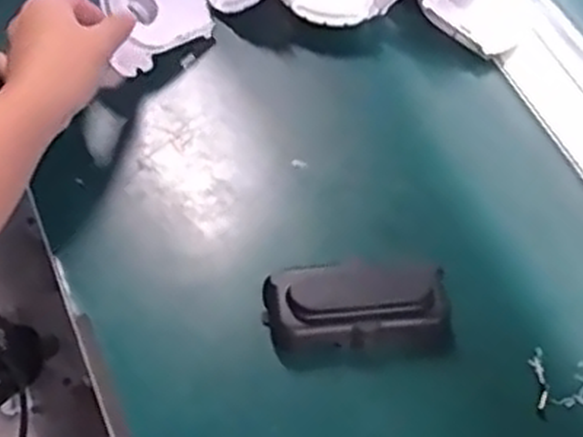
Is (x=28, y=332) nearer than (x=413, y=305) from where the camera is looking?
No

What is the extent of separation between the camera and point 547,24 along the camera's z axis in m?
0.622

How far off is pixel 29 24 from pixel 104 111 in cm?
7.4

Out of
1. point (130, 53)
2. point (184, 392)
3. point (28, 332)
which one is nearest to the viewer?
point (184, 392)

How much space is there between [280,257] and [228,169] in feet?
0.267

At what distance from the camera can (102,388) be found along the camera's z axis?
0.465 metres

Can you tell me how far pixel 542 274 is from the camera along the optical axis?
0.519 metres

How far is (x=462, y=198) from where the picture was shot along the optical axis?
54.6cm

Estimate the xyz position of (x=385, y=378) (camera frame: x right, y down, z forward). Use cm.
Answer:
(5.5, 9.3, 47.4)

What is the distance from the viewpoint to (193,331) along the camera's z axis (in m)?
0.491

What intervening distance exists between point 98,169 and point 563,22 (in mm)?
352

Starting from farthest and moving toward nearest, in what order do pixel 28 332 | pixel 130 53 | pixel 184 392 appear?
pixel 28 332, pixel 130 53, pixel 184 392

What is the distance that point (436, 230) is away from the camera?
1.722 ft

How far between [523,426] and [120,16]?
0.363 metres

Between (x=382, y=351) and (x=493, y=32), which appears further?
(x=493, y=32)

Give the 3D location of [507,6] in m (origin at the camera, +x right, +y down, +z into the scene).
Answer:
(0.156, -0.152, 0.618)

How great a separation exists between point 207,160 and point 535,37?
25.9 cm

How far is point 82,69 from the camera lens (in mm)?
510

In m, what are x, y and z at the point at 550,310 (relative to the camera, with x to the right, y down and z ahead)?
(0.158, 0.057, 0.505)

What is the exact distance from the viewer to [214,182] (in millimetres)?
553

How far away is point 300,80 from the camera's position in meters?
0.611

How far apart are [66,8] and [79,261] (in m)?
0.159

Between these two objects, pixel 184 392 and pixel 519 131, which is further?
pixel 519 131
